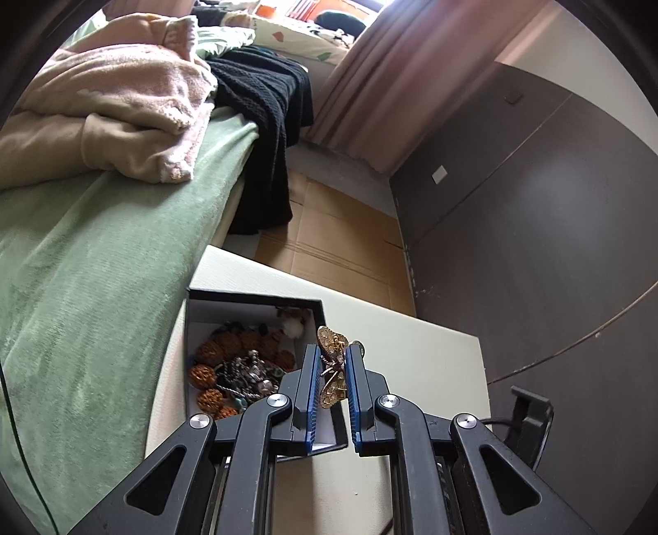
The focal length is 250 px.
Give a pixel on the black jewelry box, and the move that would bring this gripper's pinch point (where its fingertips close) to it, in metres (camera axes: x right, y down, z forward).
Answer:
(255, 296), offset (-0.052, -0.027, 0.040)

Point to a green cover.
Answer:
(82, 268)

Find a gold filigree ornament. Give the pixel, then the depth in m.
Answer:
[332, 366], 0.116 m

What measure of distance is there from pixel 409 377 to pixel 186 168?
1.221 ft

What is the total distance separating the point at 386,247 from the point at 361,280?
28.6cm

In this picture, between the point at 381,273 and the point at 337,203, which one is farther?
the point at 337,203

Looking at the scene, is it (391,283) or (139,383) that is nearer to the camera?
(139,383)

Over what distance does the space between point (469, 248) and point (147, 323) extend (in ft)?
3.184

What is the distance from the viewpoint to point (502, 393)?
55.7cm

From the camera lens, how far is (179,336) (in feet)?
0.573

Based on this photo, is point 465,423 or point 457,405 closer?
point 465,423

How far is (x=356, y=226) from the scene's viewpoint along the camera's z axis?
3.678 ft

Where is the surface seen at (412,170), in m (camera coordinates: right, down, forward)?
(0.485, -0.691, 1.346)

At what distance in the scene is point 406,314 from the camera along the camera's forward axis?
0.984 m

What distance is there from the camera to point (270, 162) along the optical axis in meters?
0.541

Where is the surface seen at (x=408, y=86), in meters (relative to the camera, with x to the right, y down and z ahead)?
(0.408, -1.055, 0.987)

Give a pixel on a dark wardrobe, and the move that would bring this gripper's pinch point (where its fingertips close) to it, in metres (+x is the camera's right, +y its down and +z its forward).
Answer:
[534, 205], offset (0.673, -0.300, 0.473)

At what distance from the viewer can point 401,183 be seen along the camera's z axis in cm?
141.7

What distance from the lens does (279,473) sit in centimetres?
15.8

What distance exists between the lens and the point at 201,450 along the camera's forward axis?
0.053 metres

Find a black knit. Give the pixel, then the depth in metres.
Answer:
(263, 123), 0.426 metres

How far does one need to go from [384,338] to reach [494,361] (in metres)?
0.570
